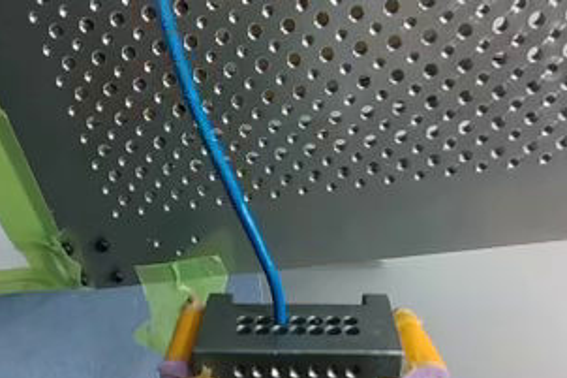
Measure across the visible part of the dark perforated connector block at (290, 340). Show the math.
True size ≈ 4.0 cm
Opposite edges: (196, 340), (398, 340)
Size in the image = 398 - 196 = 202 px
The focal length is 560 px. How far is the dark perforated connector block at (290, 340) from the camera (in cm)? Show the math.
Depth = focal length · true size / size in the image = 560 · 4.0 / 202 = 11.1 cm
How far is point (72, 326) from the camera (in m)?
0.58
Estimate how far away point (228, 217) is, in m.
0.42
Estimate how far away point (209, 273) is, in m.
0.45
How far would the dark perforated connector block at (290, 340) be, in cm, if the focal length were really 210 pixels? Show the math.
Depth = focal length · true size / size in the image = 210 · 4.0 / 202 = 4.2 cm
